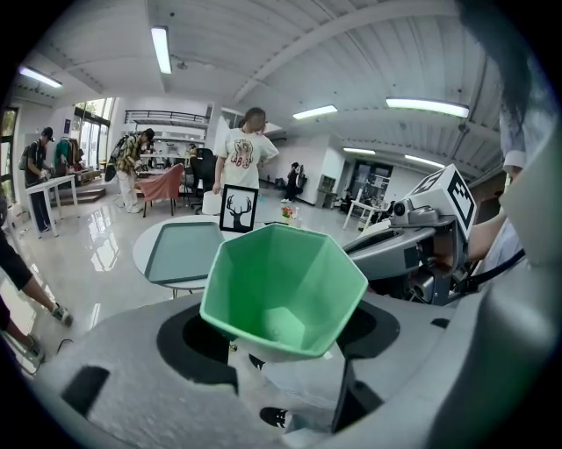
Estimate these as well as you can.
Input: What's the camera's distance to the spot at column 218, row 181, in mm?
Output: 1142 mm.
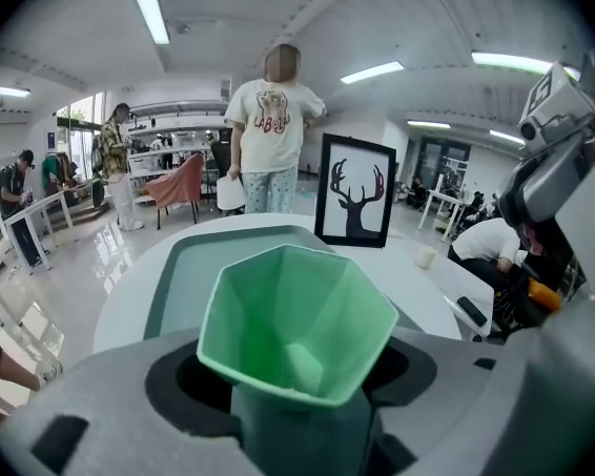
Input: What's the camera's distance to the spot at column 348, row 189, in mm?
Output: 285 mm.
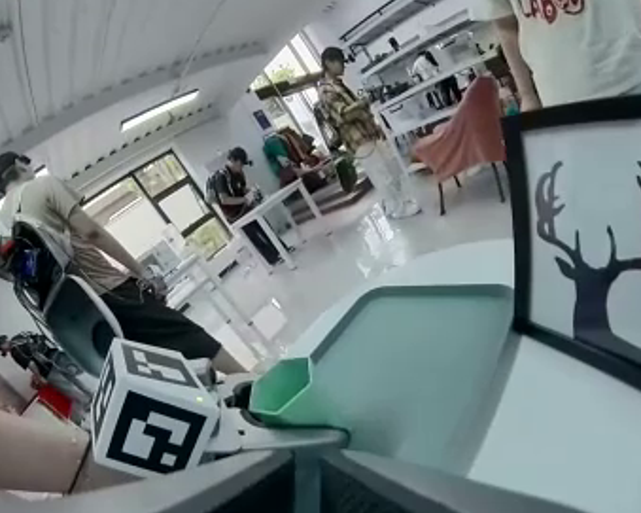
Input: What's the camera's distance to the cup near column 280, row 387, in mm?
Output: 258 mm.
